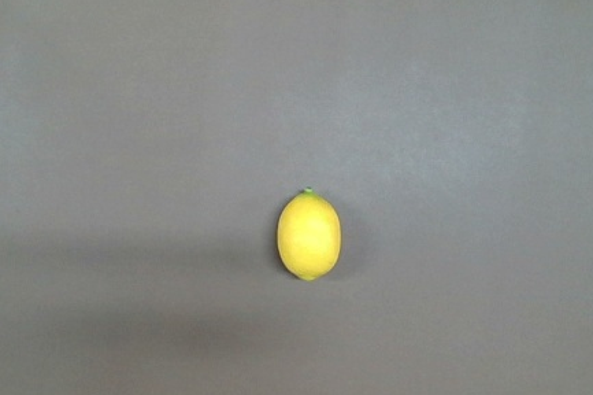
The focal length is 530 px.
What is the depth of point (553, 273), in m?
0.56
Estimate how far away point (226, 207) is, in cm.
56.9
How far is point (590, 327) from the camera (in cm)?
56.6
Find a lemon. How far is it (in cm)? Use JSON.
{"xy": [308, 226], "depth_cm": 50.9}
